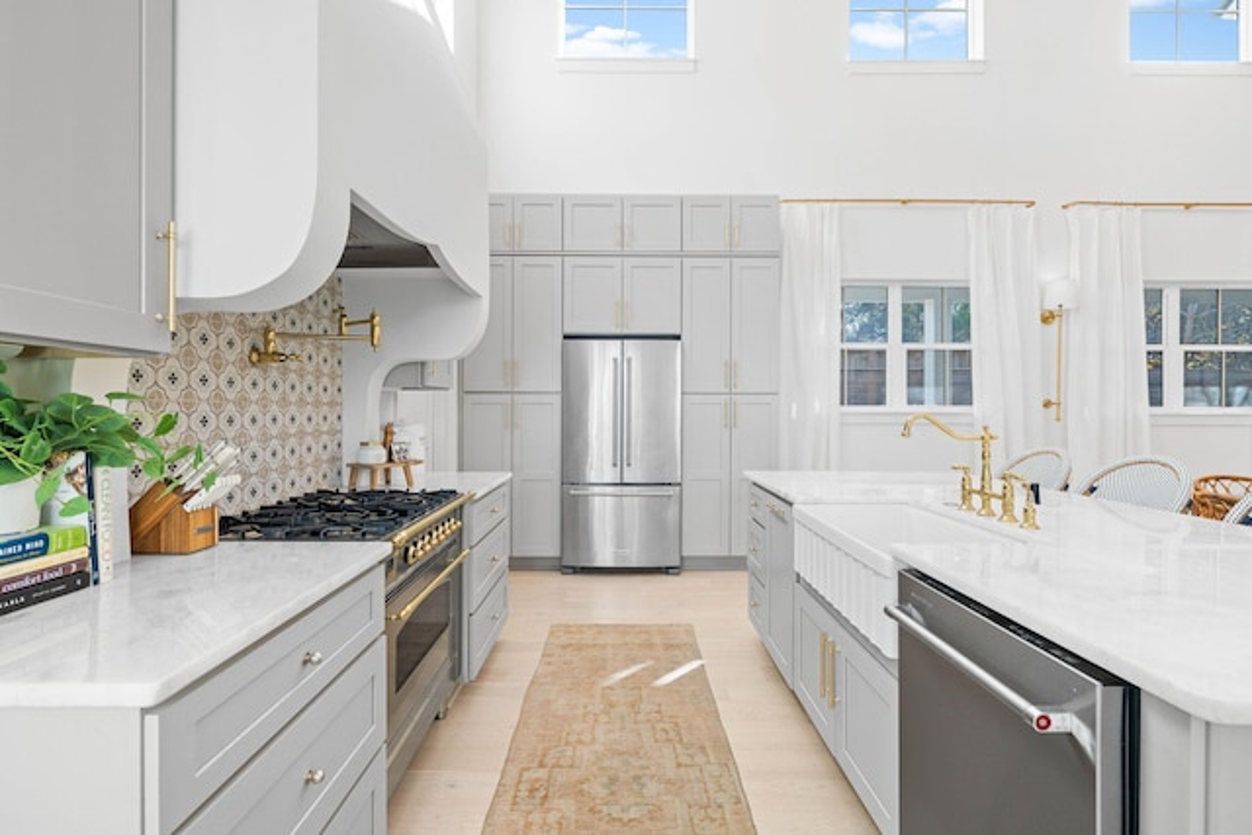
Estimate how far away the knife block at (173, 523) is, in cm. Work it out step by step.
Edges: (129, 518), (218, 518)
Physical span ≈ 19.6 cm
Apparent span = 218 - 129 = 89 px
Focal length ≈ 740 px
Distance from the camera = focal length · physical span / apparent span = 740 · 19.6 / 89 = 163.0 cm
